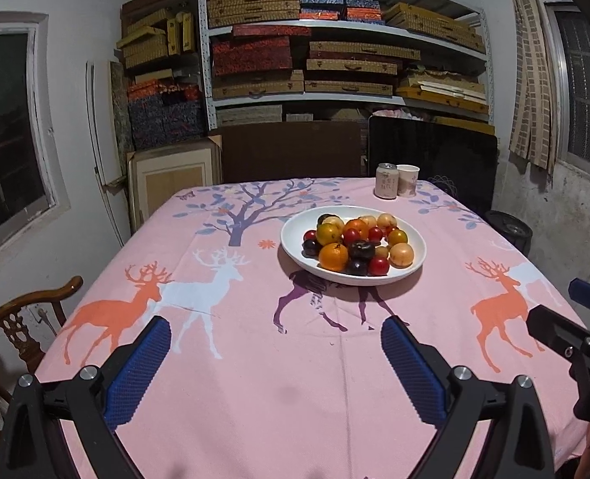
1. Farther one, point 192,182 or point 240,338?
point 192,182
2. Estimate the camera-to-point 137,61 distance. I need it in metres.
1.15 metres
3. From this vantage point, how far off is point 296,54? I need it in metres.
1.27 metres
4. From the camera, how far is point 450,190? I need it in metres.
1.44 metres
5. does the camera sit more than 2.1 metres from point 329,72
no
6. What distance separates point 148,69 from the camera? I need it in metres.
1.28 metres
